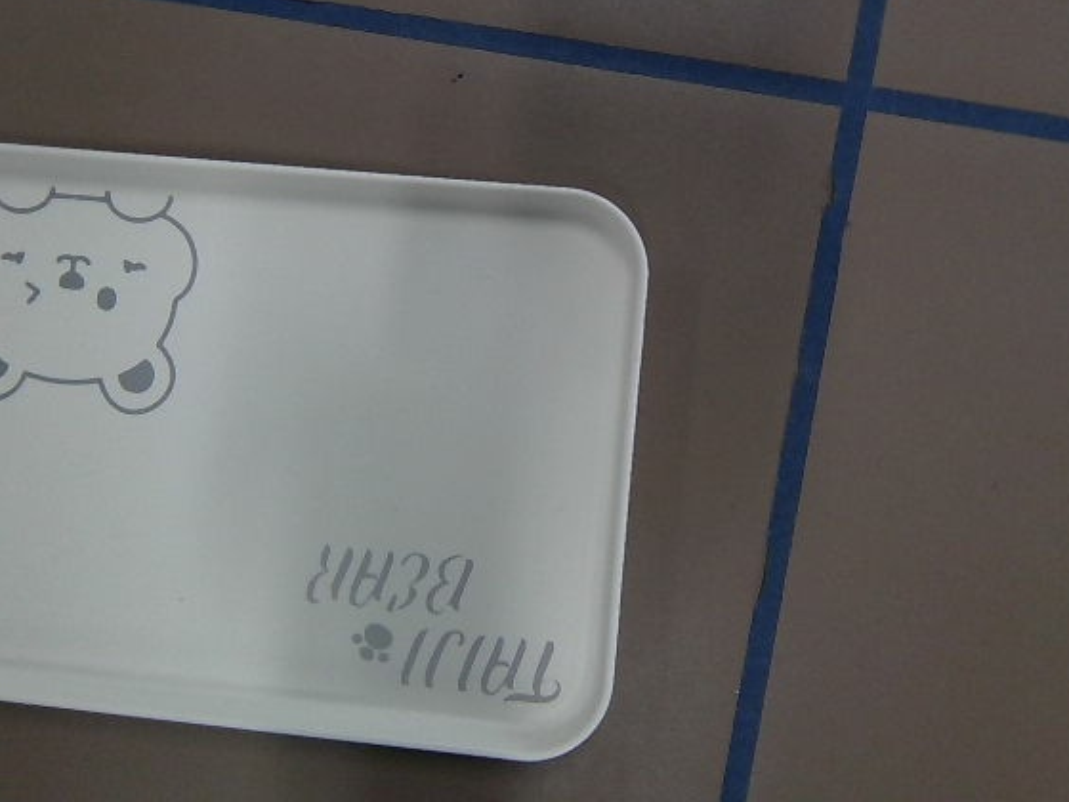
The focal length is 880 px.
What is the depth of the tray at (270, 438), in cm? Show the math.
Real span ≈ 22.6 cm
Edge pixels: (236, 726), (281, 167)
Span in pixels = √((281 − 236)² + (726 − 167)²) = 561 px
Distance = focal length × real span ÷ span in pixels = 880 × 22.6 ÷ 561 = 35.5 cm
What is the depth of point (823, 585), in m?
0.350
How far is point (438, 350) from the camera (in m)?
0.357
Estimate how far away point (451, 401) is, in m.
0.356
